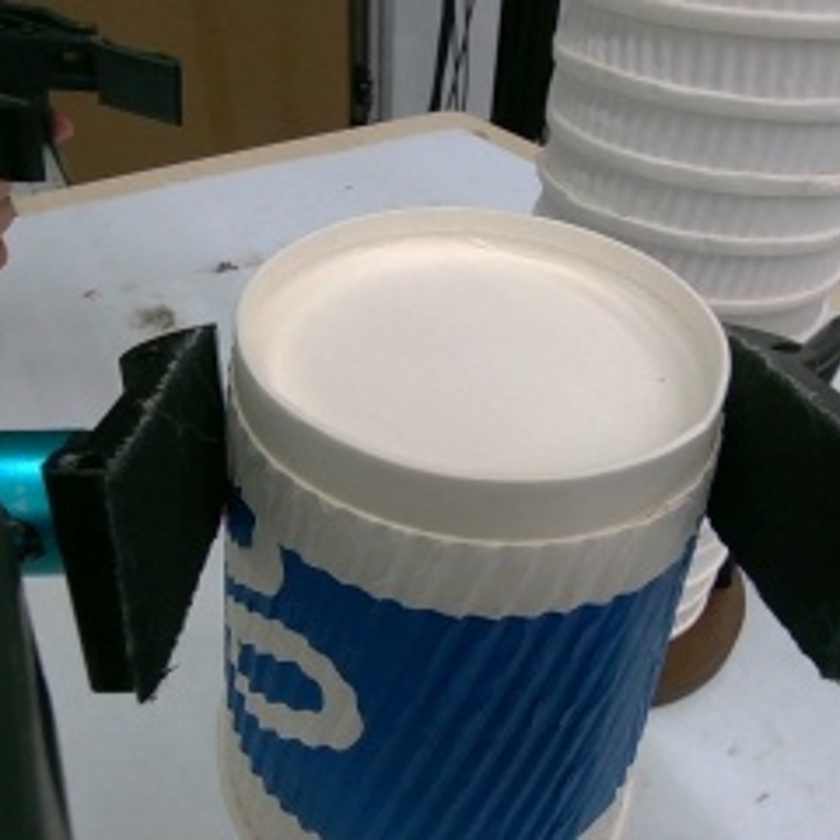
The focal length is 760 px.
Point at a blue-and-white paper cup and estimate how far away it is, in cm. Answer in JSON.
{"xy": [477, 376], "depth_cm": 9.0}
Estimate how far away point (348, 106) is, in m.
2.03
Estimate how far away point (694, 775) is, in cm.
22.7
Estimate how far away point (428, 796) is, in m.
0.09
